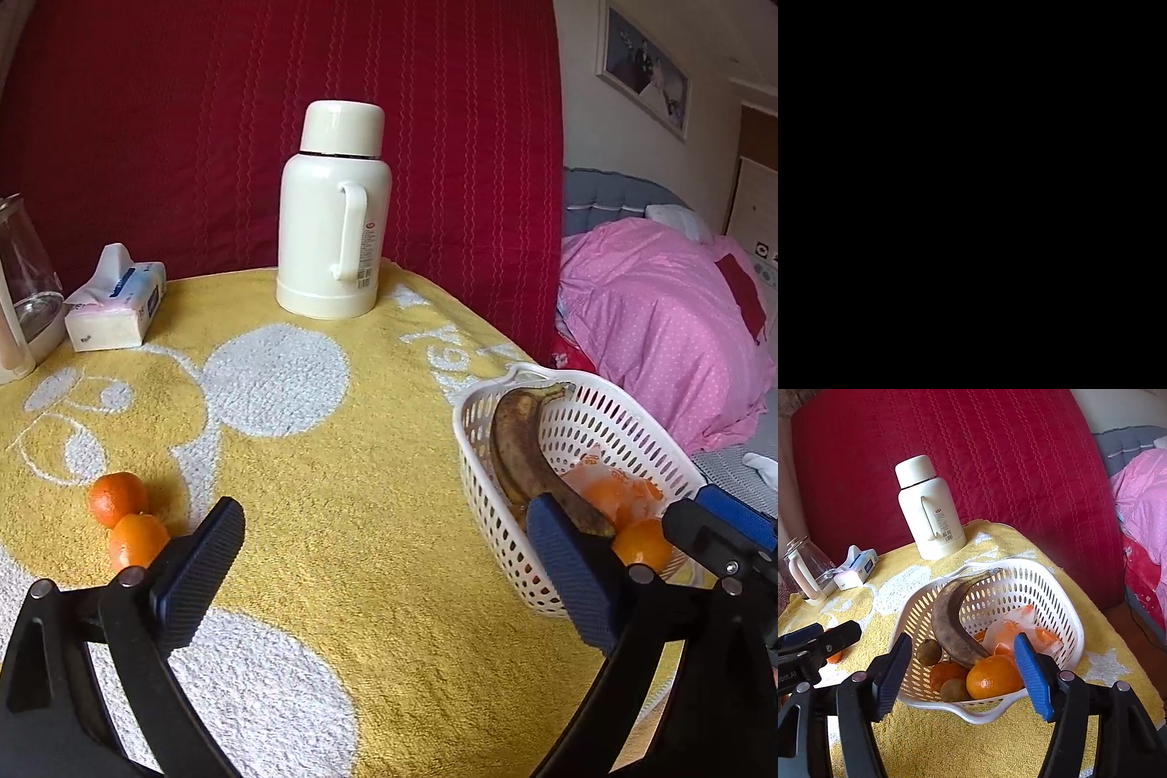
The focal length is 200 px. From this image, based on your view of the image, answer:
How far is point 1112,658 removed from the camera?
0.555 ft

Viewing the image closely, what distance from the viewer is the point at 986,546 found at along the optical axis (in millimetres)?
449

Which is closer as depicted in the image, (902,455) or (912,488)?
(912,488)

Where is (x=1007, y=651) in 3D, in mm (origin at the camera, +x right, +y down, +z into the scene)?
(30, 59, 167)

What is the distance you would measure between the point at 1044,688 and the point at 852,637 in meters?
0.142

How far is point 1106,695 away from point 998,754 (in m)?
0.118

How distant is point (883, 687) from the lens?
0.232 ft

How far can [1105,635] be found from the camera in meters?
0.197

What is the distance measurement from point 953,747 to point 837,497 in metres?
1.222

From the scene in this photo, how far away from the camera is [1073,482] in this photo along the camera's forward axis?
33.13 inches

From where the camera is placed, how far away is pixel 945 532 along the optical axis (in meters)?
0.452

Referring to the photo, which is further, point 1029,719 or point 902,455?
point 902,455

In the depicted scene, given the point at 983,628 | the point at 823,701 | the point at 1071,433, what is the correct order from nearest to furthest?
the point at 823,701 → the point at 983,628 → the point at 1071,433

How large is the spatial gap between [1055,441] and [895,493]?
0.862 m

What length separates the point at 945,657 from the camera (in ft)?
0.642

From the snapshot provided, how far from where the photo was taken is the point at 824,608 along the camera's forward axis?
0.433 m

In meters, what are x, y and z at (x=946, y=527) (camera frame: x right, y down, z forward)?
(-0.059, -0.126, 0.449)

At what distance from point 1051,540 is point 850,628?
0.971 meters

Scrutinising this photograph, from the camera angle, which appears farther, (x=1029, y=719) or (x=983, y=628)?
(x=983, y=628)

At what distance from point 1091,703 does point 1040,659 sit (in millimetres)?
34

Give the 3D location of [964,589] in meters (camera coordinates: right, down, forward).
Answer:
(-0.010, 0.006, 0.229)

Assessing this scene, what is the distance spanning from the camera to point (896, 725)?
0.167 metres

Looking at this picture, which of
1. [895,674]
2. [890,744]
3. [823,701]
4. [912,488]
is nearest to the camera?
[823,701]
